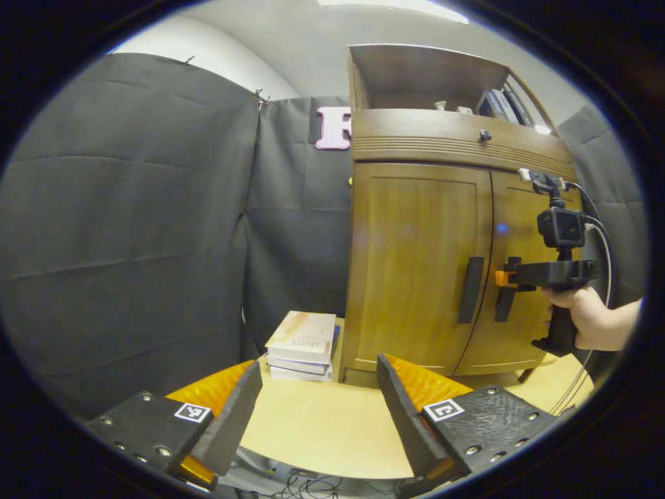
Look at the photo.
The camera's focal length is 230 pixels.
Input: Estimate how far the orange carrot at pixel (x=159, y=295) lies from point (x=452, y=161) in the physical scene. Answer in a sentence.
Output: I can't spot any orange carrot.
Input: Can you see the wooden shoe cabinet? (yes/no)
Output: yes
